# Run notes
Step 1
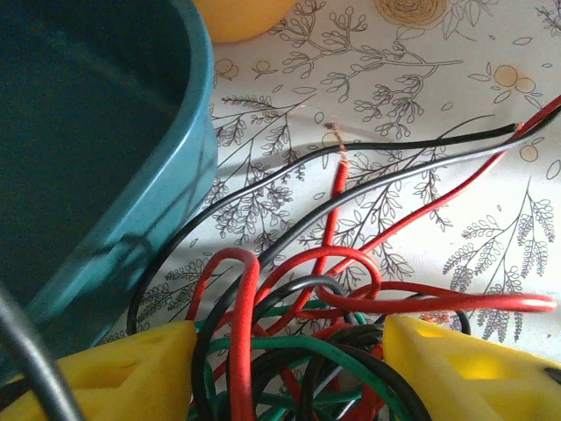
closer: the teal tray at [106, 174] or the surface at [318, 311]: surface at [318, 311]
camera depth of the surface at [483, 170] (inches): 6.0
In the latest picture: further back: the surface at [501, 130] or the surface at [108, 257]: surface at [501, 130]
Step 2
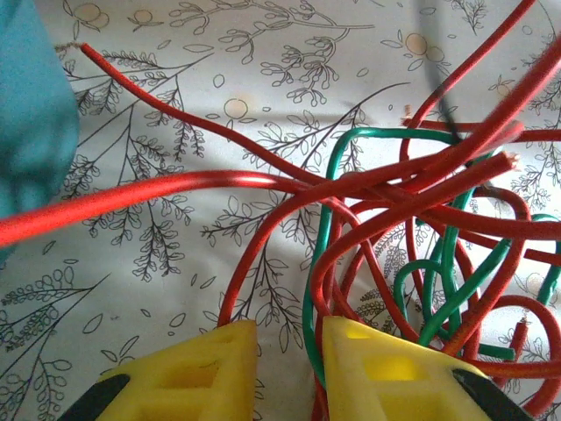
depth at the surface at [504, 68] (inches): 6.4
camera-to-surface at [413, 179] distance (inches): 2.8
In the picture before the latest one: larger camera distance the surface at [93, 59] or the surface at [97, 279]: surface at [93, 59]
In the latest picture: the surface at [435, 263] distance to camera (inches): 4.1
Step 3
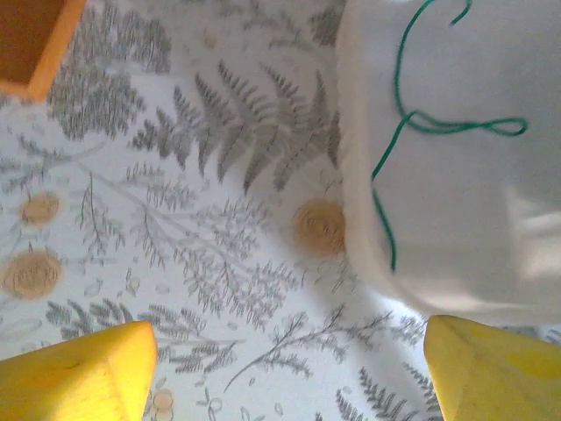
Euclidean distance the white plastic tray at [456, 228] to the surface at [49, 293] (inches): 10.4
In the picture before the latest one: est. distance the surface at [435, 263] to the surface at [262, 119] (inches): 3.1
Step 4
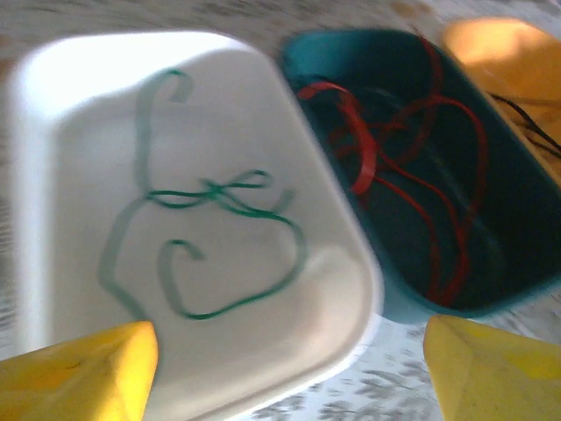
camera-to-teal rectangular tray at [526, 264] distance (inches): 9.9
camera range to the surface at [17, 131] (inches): 7.7
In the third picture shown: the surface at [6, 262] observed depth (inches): 7.6
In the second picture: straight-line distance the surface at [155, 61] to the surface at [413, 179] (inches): 4.3
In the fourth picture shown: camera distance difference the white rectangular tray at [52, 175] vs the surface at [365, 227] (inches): 1.7
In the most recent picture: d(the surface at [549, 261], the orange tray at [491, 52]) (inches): 9.8
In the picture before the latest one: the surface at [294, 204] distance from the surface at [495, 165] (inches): 6.3
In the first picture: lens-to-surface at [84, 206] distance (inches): 5.9
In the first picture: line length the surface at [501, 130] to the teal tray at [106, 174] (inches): 7.2
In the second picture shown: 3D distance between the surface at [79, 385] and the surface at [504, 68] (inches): 8.4
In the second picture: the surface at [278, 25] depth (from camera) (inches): 5.8
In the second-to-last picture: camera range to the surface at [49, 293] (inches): 7.6
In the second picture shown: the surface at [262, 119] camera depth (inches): 5.1
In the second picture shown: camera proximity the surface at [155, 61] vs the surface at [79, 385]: surface at [79, 385]
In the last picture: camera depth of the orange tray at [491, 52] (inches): 14.4
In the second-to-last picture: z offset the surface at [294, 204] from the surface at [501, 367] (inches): 6.5
